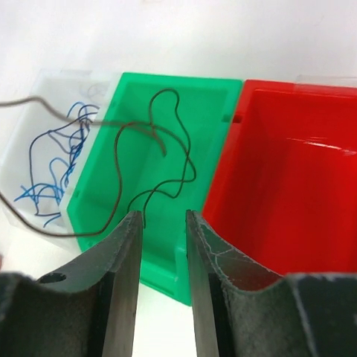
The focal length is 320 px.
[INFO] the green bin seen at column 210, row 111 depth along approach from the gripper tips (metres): 0.155
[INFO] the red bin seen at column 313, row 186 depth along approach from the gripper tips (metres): 0.087
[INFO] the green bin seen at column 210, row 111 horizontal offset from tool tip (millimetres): right by 43
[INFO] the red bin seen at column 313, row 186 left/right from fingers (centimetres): right by 12.8
